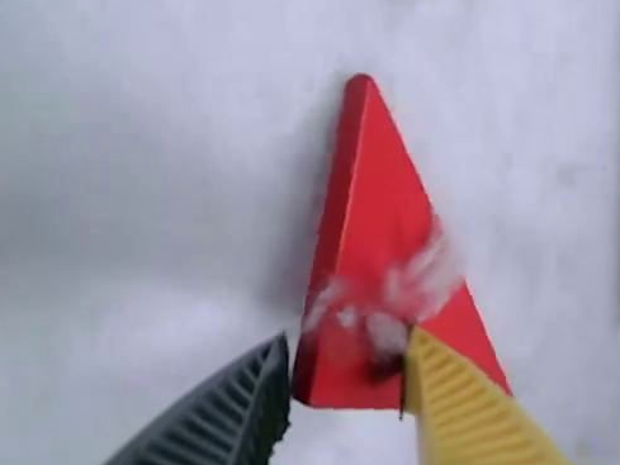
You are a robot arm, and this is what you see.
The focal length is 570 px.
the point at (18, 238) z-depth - 14.5 centimeters
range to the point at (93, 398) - 17.3 centimeters
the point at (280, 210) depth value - 13.9 centimeters
